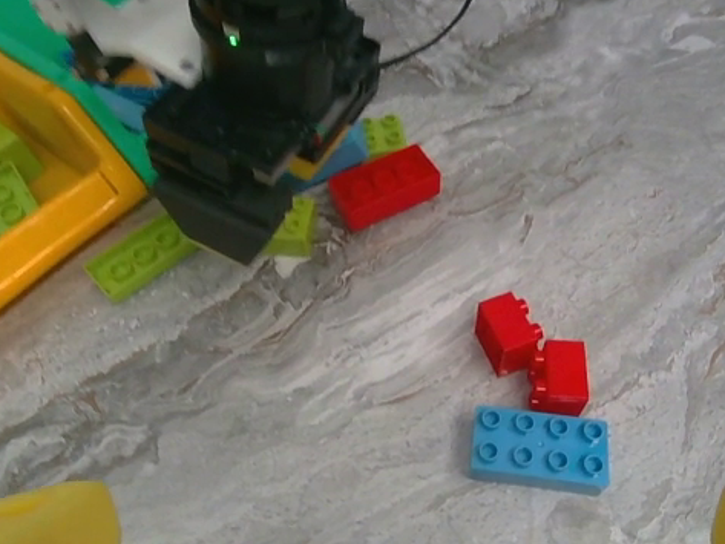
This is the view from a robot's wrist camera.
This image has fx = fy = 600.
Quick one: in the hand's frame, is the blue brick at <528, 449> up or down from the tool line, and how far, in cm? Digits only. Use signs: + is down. 11.6
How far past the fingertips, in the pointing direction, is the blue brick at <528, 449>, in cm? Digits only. 15.3
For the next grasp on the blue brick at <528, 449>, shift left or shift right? right
